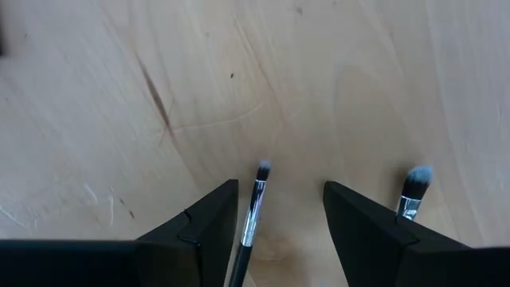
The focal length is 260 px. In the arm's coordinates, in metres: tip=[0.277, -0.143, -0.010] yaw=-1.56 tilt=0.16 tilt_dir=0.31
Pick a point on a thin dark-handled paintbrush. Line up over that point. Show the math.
Thin dark-handled paintbrush: pixel (254, 209)
Spot straight below the gripper: (281, 191)
Gap right in the picture ≈ -0.011 m
Gap up in the picture ≈ -0.008 m
Picture right, in the arm's axes = (cos(yaw), sin(yaw)) = (cos(-1.56), sin(-1.56)) = (0.011, -1.000)
Picture up, in the arm's axes = (-sin(yaw), cos(yaw)) = (1.000, 0.011)
Move = gap right × picture right + gap up × picture up = -0.011 × (0.011, -1.000) + (-0.008) × (1.000, 0.011) = (-0.008, 0.011) m
Target = tip + move = (0.277, -0.143) + (-0.008, 0.011) = (0.269, -0.132) m
Length of the move = √((-0.008)² + 0.011²) = 0.014 m
Lined up to begin with (within 0.02 m)? 0.014 < 0.02, so yes
